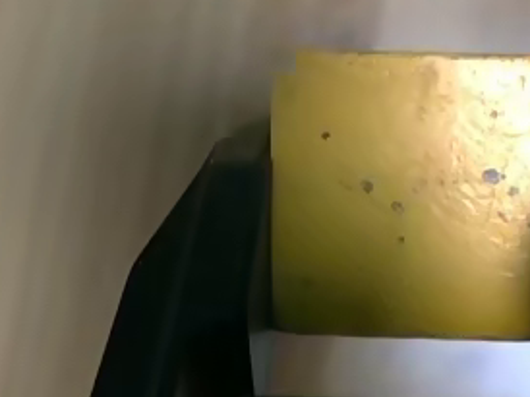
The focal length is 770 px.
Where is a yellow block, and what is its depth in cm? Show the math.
Location: (420, 165)
Edge pixels: (418, 336), (424, 56)
Apparent span = √((424 − 418)² + (336 − 56)²) = 280 px
Actual span ≈ 3.7 cm
Depth = focal length × actual span ÷ apparent span = 770 × 3.7 ÷ 280 = 10.2 cm
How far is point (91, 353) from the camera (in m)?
0.209
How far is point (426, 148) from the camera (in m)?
0.100
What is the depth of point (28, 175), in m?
0.213
